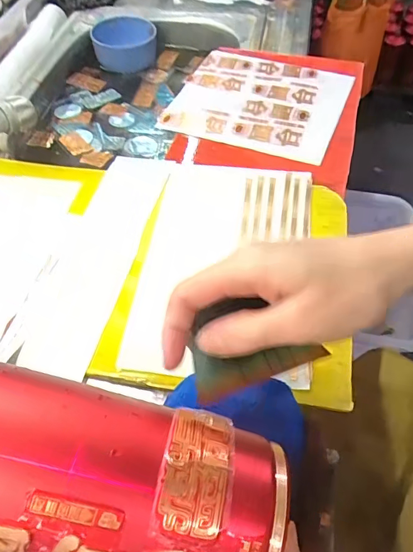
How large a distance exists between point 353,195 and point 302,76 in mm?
507

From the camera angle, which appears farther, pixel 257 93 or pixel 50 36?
pixel 50 36

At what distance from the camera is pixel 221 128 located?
531 mm

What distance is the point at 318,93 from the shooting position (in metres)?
0.575

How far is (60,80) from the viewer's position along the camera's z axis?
69.3 cm

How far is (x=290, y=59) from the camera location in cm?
62.2

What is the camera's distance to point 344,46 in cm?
100.8

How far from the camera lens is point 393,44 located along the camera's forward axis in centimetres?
170.2

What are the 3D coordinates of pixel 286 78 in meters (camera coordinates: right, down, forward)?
(0.114, -0.280, 0.594)

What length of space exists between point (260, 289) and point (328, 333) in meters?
0.042

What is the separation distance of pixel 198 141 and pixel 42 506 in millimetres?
433

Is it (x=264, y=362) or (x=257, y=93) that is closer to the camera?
(x=264, y=362)

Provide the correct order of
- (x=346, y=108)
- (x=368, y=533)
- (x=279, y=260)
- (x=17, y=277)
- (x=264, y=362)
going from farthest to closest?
(x=346, y=108), (x=17, y=277), (x=368, y=533), (x=264, y=362), (x=279, y=260)

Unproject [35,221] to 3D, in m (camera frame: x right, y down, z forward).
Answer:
(-0.184, -0.059, 0.452)

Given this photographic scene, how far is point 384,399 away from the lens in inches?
15.88

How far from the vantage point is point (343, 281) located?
0.694ft

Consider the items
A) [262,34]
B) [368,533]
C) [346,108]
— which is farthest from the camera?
[262,34]

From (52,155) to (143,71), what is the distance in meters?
0.275

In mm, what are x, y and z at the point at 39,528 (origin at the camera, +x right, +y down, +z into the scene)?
(-70, 106, 176)

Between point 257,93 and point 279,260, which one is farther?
point 257,93

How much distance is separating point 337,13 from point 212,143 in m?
0.594

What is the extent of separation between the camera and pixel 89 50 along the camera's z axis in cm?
71.7

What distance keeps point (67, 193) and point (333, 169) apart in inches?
11.85
